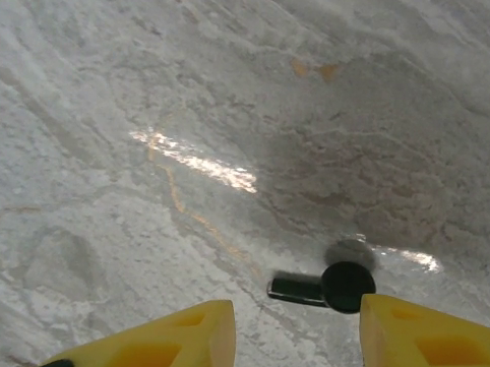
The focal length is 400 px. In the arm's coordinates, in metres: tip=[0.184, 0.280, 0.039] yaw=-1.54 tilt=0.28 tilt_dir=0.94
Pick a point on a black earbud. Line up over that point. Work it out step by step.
Black earbud: pixel (345, 286)
Where the gripper would land: (316, 261)
Gap right in the picture ≈ 0.009 m
Gap up in the picture ≈ -0.002 m
Picture right, in the arm's axes = (cos(yaw), sin(yaw)) = (cos(-1.54), sin(-1.54)) = (0.031, -1.000)
Picture up, in the arm's axes = (-sin(yaw), cos(yaw)) = (1.000, 0.031)
Move = gap right × picture right + gap up × picture up = 0.009 × (0.031, -1.000) + (-0.002) × (1.000, 0.031) = (-0.002, -0.009) m
Target = tip + move = (0.184, 0.280) + (-0.002, -0.009) = (0.182, 0.271) m
Distance to move = √((-0.002)² + (-0.009)²) = 0.009 m
Lined up to begin with (within 0.02 m)? 0.009 < 0.02, so yes
